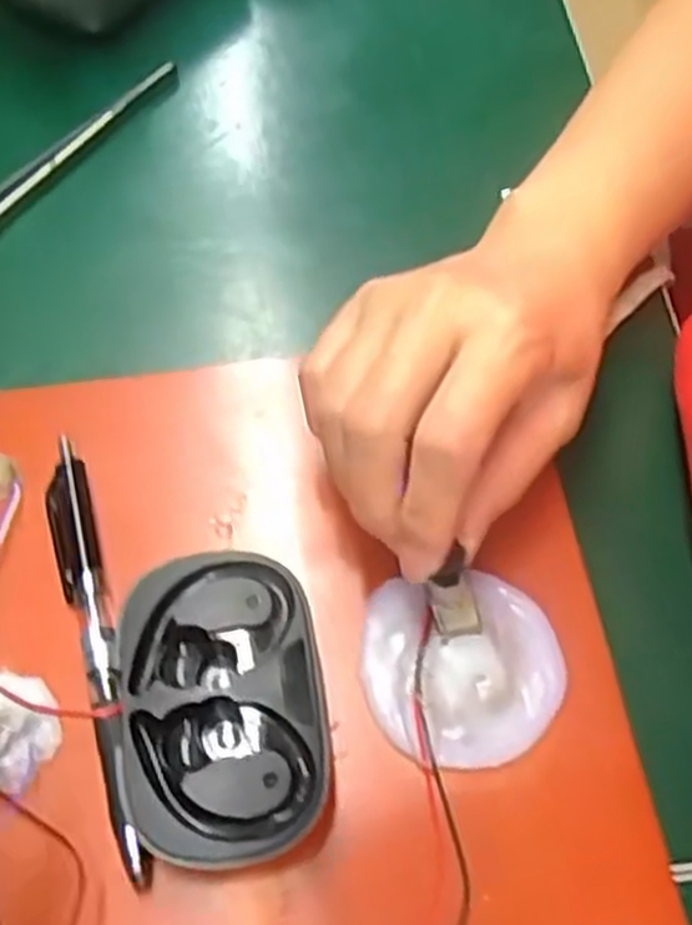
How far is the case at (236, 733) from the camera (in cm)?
28.8
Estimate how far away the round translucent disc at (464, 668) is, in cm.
30.3
